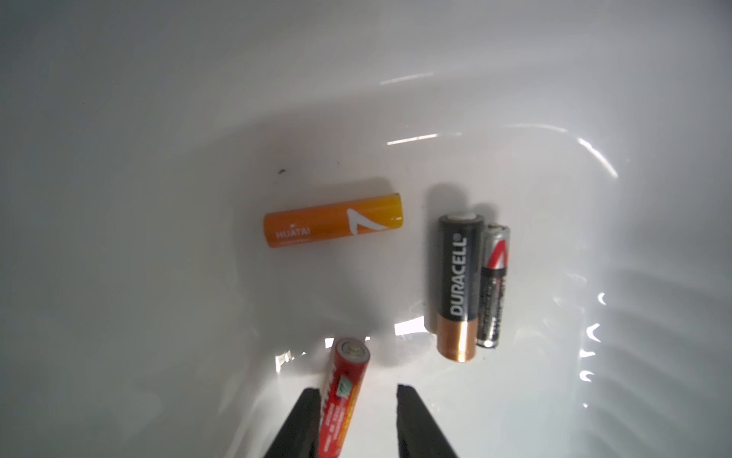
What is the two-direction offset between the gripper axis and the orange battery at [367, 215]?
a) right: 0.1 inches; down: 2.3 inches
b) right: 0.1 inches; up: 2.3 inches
b)
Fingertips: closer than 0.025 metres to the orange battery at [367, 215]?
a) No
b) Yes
a)
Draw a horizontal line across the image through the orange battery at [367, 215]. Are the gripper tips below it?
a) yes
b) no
a)
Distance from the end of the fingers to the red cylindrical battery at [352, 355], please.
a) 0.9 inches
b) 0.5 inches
b)
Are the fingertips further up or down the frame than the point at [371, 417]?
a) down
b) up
b)
